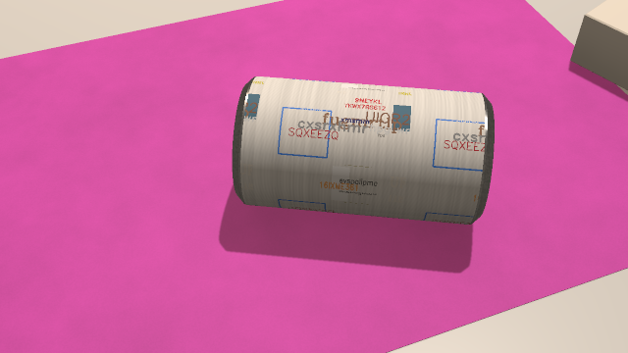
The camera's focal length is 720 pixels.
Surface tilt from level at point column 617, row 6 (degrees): 0
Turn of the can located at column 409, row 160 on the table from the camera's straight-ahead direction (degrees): 83
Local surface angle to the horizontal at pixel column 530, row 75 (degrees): 0
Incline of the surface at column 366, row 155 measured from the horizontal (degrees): 50
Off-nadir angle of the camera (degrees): 44
